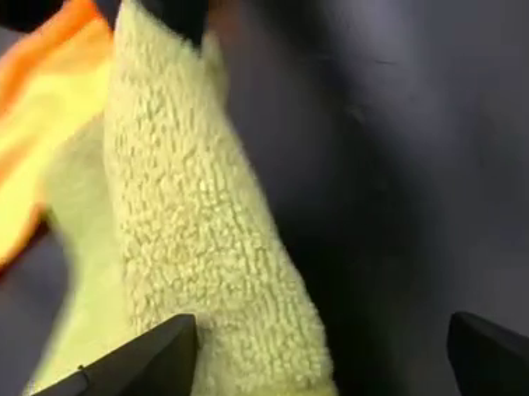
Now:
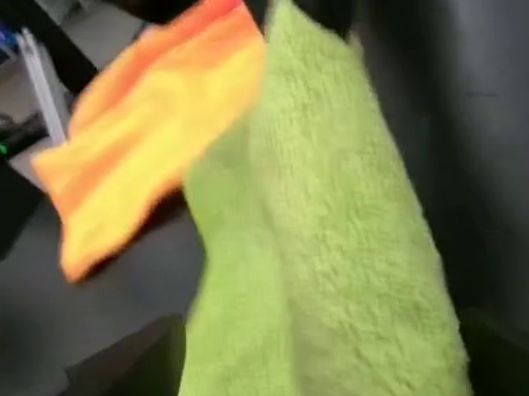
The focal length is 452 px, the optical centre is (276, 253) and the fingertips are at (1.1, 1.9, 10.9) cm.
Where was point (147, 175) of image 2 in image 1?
[36, 184]
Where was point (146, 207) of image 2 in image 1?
[34, 216]
